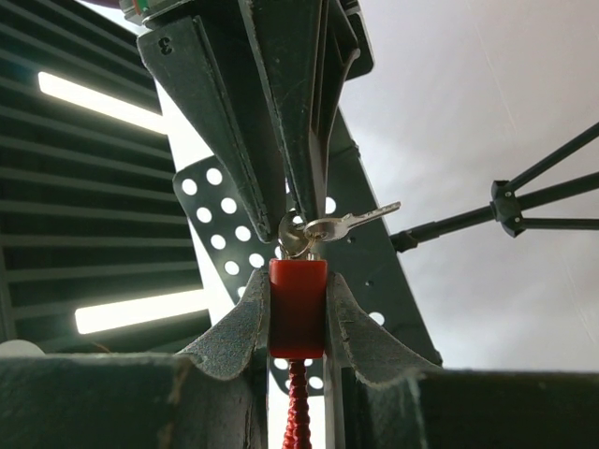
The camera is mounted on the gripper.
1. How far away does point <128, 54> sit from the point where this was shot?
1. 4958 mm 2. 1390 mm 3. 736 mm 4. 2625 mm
4
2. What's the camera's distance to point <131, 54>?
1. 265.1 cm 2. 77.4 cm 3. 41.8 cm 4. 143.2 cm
1
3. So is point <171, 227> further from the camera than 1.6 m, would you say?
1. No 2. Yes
2
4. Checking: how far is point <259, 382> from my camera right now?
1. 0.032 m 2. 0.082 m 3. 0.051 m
2
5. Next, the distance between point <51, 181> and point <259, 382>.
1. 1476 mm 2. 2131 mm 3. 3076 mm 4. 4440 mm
2
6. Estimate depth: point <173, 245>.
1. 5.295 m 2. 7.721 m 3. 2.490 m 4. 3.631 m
3
